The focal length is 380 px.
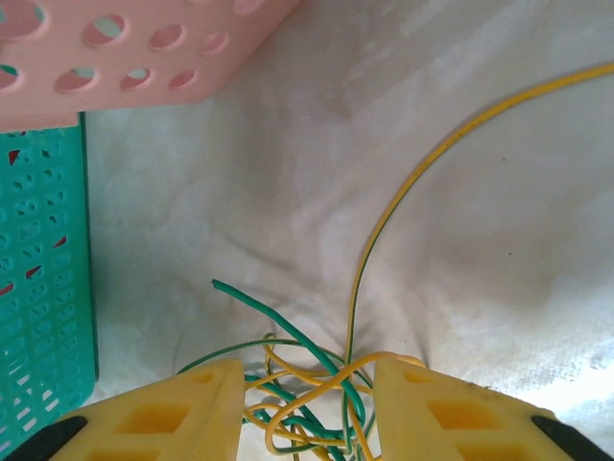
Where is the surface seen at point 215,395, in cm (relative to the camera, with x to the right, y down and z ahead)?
(-1.8, 3.1, 7.2)

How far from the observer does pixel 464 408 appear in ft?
0.234

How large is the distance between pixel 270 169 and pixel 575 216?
0.087m

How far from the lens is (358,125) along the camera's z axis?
108mm

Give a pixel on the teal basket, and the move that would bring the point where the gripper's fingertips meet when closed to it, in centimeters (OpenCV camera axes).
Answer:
(38, 289), offset (-12.2, -1.0, 7.5)

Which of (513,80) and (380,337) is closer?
(513,80)

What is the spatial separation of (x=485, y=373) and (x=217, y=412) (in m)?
0.080

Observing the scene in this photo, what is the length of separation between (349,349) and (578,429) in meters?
0.067

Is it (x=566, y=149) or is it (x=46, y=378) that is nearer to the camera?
(x=566, y=149)

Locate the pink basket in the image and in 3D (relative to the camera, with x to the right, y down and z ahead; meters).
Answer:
(145, 58), at (-0.036, -0.039, 0.083)

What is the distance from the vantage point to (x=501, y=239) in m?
0.098

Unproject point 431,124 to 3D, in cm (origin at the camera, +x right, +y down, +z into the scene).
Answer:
(3.2, -2.9, 9.8)

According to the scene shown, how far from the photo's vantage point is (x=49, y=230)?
16.4 centimetres

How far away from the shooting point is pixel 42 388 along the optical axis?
18.8 centimetres

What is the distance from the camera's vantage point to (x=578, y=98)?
0.082 meters

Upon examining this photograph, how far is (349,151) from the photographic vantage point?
11.1 cm

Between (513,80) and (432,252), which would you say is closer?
(513,80)

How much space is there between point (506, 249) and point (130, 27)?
0.099 meters

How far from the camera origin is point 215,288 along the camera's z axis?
157 millimetres
